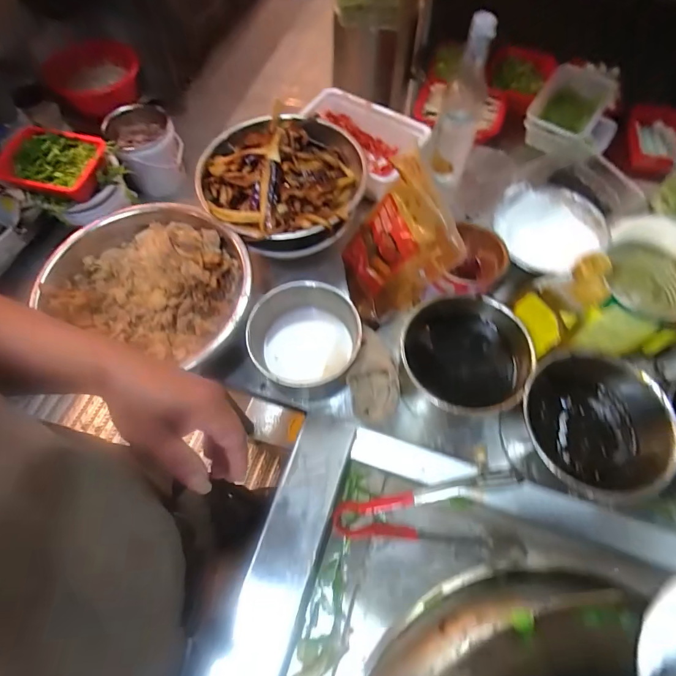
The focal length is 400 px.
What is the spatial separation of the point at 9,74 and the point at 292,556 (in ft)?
5.51

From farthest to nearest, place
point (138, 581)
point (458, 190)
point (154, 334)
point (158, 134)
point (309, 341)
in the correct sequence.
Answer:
1. point (158, 134)
2. point (458, 190)
3. point (309, 341)
4. point (154, 334)
5. point (138, 581)

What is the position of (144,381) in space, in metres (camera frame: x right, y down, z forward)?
(-0.152, 0.034, 0.311)

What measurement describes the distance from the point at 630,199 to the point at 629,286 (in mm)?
247

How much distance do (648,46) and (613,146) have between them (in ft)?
0.97

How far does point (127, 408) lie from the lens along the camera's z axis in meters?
0.30

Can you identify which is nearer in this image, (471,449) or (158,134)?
(471,449)

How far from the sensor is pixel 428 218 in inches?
18.55

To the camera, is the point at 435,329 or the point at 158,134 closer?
the point at 435,329

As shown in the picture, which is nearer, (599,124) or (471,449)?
(471,449)

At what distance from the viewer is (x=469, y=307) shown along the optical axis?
0.50m

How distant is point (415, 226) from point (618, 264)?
0.24 meters

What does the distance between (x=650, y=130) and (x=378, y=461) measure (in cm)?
152.7

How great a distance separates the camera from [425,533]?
49.4 cm

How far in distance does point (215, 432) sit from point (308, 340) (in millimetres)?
264

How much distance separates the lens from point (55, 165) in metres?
1.17

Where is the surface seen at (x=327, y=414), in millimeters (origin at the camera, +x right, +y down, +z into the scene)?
(-13, 102, 525)

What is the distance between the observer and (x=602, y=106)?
4.140ft

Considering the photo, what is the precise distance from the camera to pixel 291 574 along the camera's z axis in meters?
0.44

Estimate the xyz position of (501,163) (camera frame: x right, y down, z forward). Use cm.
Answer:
(30.2, -32.4, 73.3)

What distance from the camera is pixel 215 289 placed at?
52.6 centimetres

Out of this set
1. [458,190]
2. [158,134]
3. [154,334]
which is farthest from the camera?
[158,134]

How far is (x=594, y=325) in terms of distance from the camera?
42.4 centimetres
